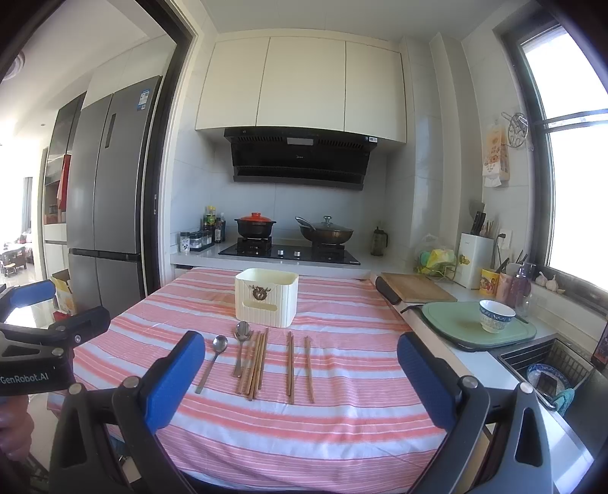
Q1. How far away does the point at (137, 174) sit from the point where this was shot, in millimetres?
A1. I'd say 945 mm.

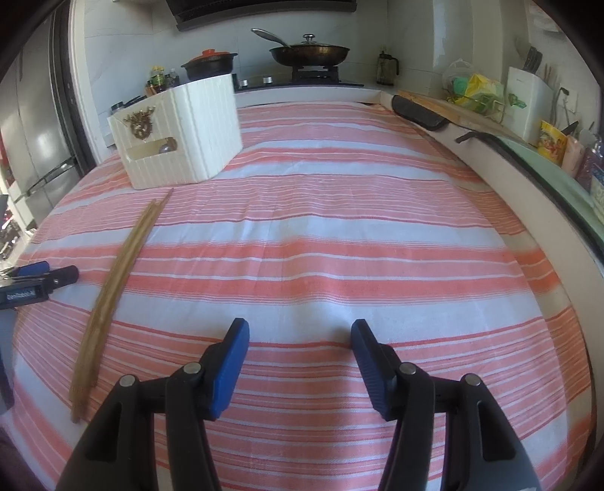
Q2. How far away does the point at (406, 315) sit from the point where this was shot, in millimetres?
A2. I'd say 127 mm.

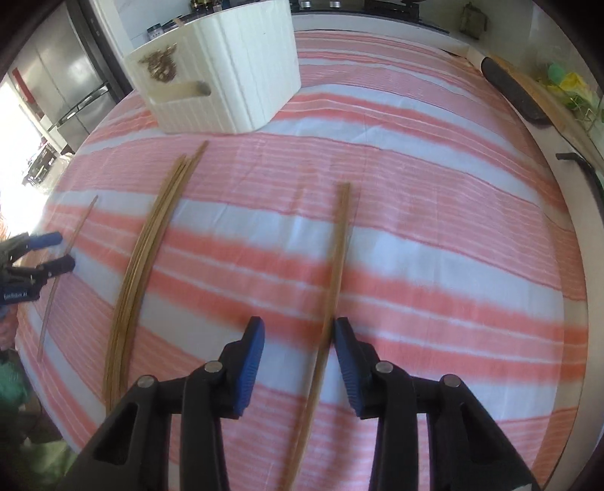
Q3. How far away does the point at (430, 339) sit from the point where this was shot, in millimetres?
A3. I'd say 112 mm.

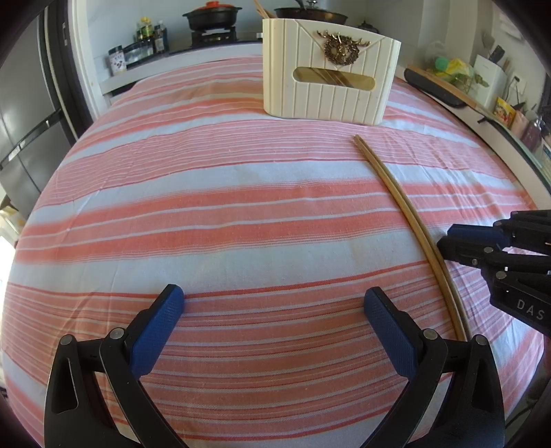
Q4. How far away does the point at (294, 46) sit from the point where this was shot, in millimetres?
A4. I'd say 157 mm.

